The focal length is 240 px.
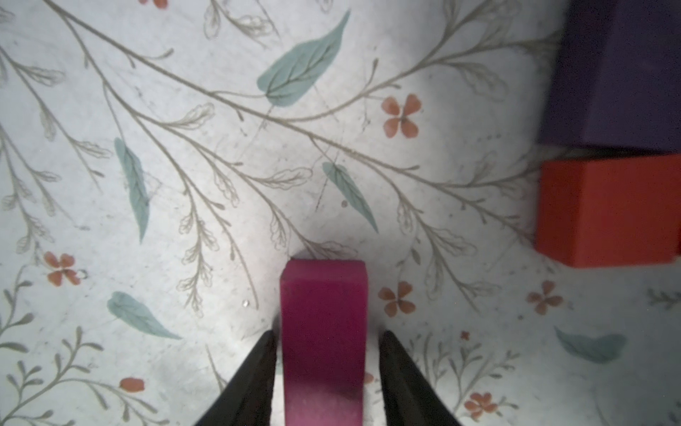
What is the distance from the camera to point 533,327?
9.0cm

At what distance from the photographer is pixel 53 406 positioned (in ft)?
0.349

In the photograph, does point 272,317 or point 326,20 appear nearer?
point 326,20

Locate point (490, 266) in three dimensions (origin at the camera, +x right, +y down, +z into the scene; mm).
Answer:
(58, 19, 86)

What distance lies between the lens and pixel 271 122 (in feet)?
0.258

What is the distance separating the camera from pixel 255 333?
0.310 ft

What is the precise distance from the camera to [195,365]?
9.9 centimetres

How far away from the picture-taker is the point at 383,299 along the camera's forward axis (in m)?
0.090

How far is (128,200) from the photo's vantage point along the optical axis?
8.6 cm

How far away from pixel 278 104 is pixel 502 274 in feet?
0.314

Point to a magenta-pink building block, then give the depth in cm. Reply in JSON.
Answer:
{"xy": [323, 313], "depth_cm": 7.6}

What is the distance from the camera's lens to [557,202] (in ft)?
0.243

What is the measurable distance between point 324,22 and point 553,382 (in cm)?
14.9

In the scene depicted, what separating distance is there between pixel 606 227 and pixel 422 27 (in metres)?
0.075

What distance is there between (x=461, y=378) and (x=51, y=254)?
6.54 inches

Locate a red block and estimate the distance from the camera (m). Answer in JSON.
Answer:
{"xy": [607, 210], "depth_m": 0.066}

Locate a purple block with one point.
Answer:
[619, 74]

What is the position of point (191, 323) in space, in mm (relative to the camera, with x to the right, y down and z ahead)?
(-55, 43, 95)
